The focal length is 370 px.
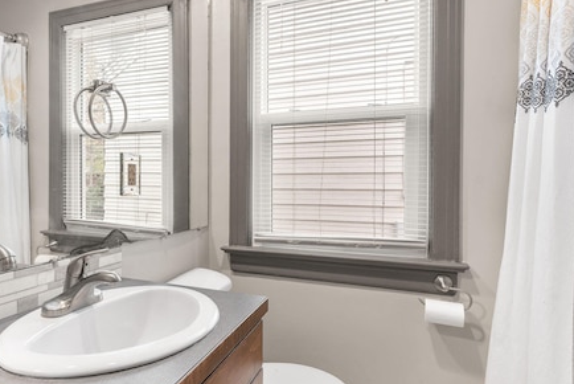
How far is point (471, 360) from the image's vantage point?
1494 mm

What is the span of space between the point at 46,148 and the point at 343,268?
1.19 meters

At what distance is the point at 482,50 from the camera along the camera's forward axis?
1520 mm

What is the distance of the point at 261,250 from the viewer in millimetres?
1706

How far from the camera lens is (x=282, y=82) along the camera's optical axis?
1760mm

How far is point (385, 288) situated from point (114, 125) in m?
1.23

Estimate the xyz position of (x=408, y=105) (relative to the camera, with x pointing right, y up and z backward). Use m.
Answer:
(0.47, 0.34, -1.62)

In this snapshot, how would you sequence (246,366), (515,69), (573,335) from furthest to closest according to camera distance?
(515,69), (573,335), (246,366)

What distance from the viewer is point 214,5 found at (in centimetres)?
185

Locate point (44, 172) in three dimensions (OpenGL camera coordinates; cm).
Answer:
(-69, 6, -99)

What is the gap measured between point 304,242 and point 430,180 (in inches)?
22.6

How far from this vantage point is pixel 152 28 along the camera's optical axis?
145cm

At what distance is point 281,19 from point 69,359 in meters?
1.63

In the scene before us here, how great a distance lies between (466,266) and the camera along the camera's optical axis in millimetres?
1490

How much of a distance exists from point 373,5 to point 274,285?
1262mm

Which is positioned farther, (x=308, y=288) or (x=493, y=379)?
(x=308, y=288)

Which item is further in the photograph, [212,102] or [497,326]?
[212,102]

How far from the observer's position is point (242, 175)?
5.77ft

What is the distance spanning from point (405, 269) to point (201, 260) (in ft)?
3.02

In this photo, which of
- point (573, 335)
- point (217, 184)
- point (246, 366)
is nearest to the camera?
point (246, 366)

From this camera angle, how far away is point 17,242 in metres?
0.89

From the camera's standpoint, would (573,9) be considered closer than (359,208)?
Yes

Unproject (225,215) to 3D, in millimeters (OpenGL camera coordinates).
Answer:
(-308, -115, -1802)
